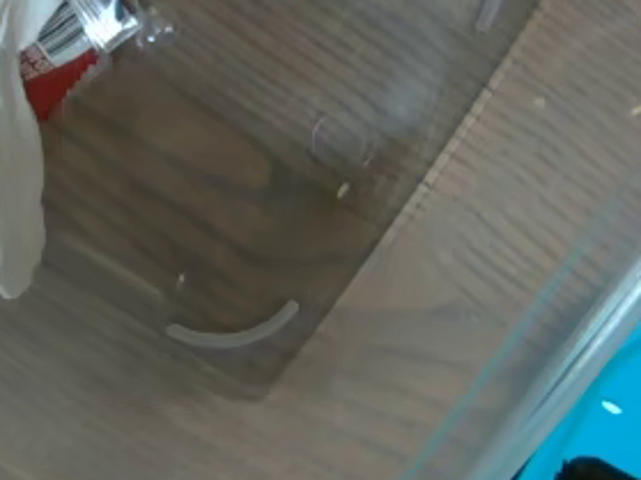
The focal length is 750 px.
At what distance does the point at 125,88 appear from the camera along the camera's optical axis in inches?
8.06

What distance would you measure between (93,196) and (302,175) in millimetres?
61

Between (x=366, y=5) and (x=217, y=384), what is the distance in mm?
117

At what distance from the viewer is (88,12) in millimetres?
193

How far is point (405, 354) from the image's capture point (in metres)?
0.23

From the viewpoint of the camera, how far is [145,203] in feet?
0.69

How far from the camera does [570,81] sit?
21.8 cm

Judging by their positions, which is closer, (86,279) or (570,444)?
(86,279)

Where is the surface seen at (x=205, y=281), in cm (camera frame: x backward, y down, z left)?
(-21.7, 1.2, 3.4)

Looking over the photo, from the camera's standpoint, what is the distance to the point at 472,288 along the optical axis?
22.6 centimetres

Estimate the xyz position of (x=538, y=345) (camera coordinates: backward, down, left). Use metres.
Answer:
(-0.231, 0.031, -0.062)

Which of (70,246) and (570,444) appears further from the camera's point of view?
(570,444)

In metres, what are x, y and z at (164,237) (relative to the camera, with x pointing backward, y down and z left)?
(-0.213, -0.001, 0.046)

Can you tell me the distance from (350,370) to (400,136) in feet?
0.23

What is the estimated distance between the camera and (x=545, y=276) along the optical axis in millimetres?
227

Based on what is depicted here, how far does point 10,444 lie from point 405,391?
0.12 meters

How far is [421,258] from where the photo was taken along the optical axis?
0.730 ft

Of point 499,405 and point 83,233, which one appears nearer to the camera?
point 83,233

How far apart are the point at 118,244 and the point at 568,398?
0.455ft

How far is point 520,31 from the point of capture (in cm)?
21.4

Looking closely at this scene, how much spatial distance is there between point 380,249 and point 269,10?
0.07m
